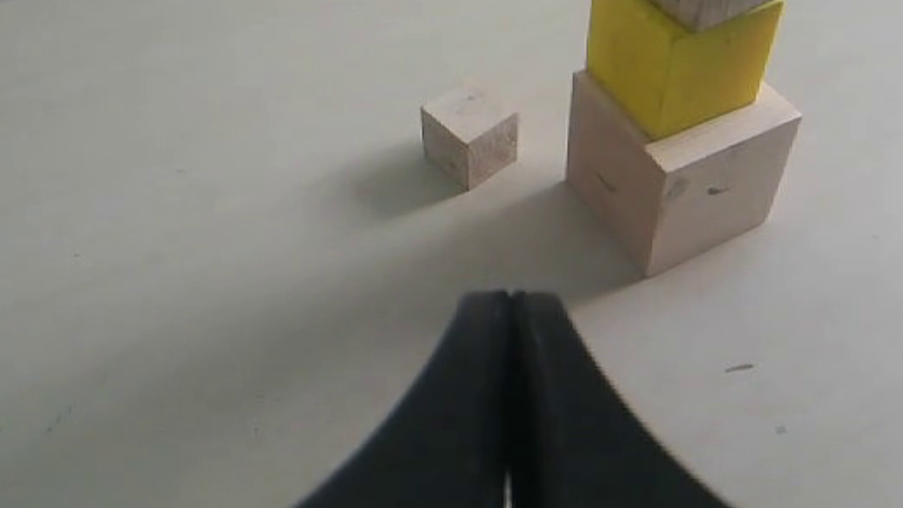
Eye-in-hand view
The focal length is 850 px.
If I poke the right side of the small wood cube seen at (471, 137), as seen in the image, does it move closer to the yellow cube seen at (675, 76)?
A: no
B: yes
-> A
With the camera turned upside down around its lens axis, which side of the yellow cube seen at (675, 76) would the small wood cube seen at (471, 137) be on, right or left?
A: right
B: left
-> A
